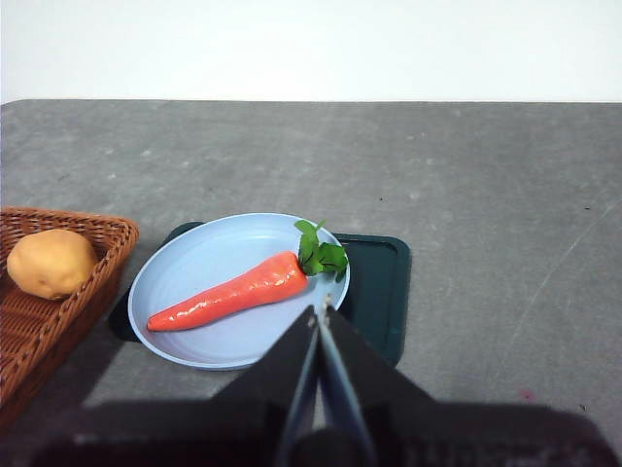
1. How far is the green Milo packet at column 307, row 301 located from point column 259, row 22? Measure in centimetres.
Green Milo packet not found.
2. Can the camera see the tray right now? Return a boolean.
True
